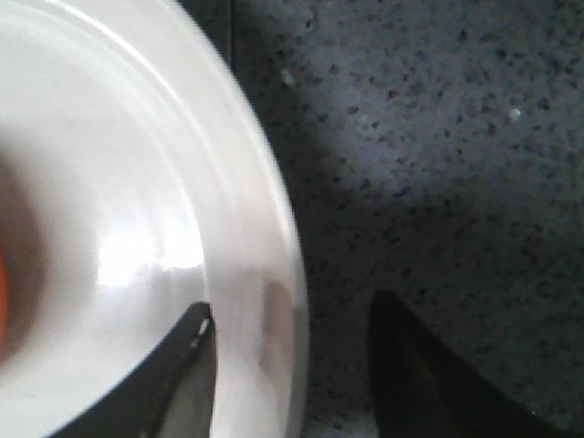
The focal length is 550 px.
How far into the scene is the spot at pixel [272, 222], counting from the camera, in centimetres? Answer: Approximately 11.8 centimetres
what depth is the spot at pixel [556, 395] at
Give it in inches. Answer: Approximately 5.3 inches
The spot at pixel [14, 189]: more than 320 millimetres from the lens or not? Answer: No
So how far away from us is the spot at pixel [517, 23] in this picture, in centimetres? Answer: Approximately 12.7 centimetres
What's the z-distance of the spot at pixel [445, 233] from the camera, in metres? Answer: Approximately 0.135 metres
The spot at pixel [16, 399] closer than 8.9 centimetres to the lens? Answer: No
